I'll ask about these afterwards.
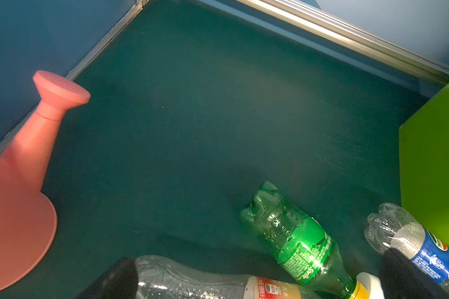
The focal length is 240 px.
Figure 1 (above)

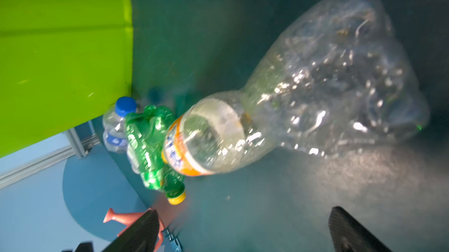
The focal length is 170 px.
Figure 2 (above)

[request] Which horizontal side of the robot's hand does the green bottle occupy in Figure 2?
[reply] left
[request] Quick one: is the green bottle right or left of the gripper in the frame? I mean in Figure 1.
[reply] right
